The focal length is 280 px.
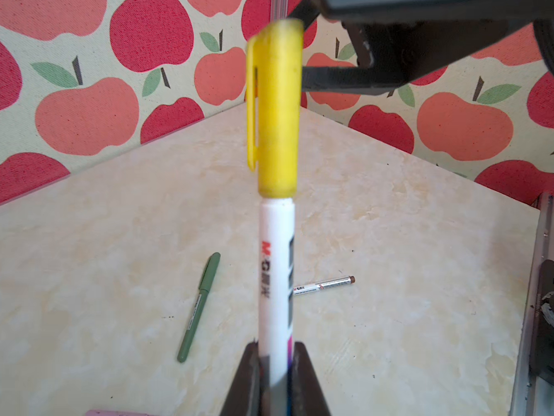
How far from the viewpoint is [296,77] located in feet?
0.21

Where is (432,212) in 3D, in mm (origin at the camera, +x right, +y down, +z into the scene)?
(287, 6, 519)

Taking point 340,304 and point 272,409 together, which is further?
point 340,304

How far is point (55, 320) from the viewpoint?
33.9cm

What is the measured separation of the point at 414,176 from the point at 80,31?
0.69m

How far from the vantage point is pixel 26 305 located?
34.8cm

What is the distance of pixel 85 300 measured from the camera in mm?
359

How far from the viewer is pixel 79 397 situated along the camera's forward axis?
0.29 meters

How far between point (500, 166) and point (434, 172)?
0.14 meters

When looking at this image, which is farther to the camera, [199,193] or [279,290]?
[199,193]

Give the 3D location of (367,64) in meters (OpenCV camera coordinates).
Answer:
(0.046, -0.068, 0.139)

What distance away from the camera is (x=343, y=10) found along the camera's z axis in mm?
66

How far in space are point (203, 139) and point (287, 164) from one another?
0.62 m

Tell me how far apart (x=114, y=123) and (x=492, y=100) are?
785mm

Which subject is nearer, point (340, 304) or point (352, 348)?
point (352, 348)

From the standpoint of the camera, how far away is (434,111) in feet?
2.11

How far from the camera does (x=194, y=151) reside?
0.60 meters

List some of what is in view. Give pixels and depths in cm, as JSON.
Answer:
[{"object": "yellow-print pen", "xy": [276, 263], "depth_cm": 7.1}]
